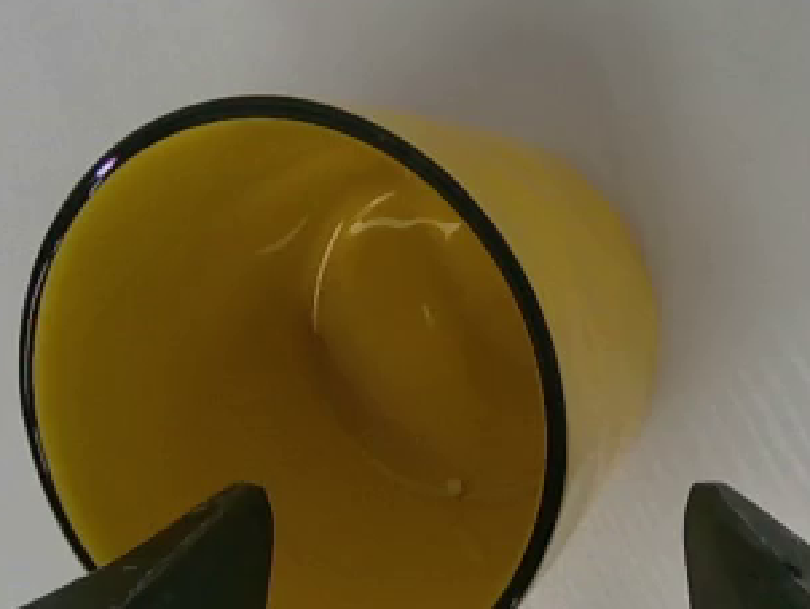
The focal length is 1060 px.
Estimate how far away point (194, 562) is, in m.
0.11
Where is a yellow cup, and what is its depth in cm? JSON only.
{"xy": [384, 323], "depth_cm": 22.9}
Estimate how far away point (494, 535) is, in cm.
21.2
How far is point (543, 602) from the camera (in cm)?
23.3
